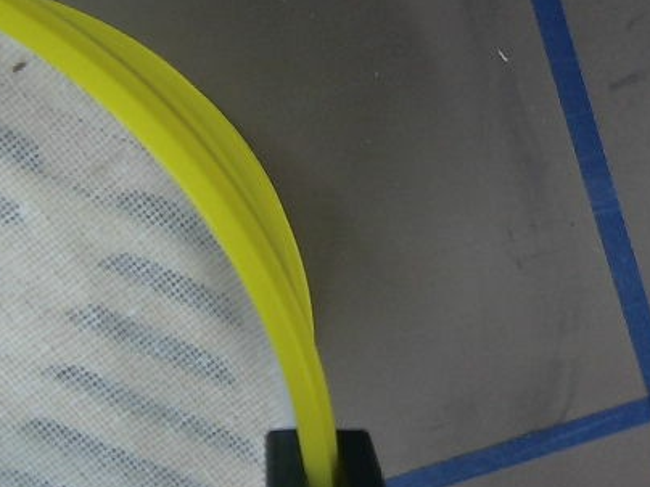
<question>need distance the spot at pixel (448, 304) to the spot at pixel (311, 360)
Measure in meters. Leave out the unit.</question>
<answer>0.149</answer>
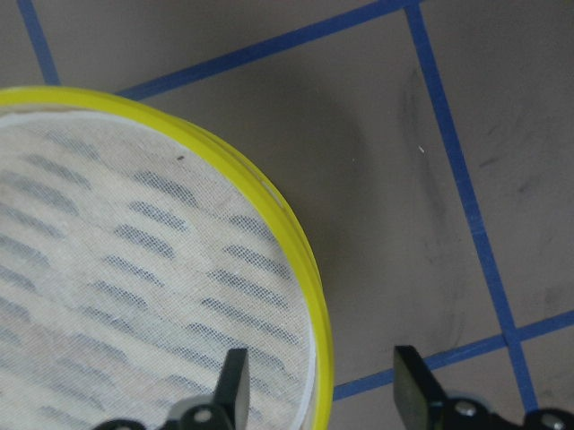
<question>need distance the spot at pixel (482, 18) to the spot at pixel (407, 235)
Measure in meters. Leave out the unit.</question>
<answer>0.151</answer>
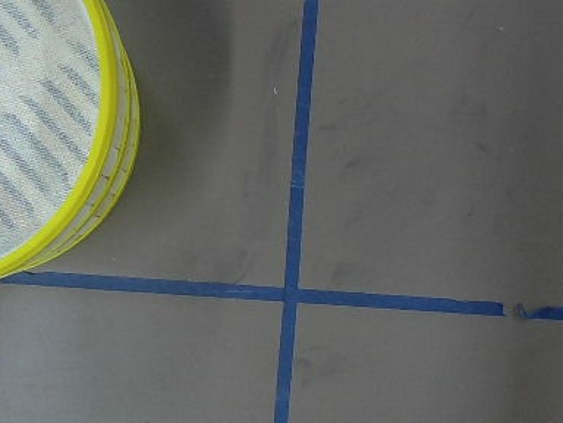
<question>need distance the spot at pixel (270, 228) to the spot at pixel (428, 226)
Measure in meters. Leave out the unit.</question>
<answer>0.113</answer>
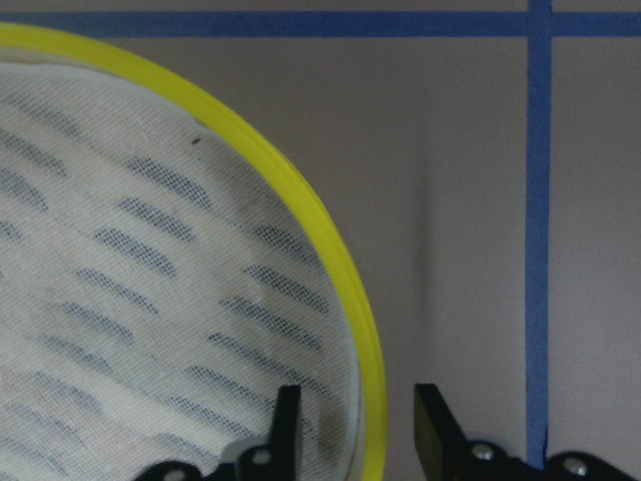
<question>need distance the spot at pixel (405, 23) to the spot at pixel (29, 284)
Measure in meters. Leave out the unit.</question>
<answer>0.178</answer>
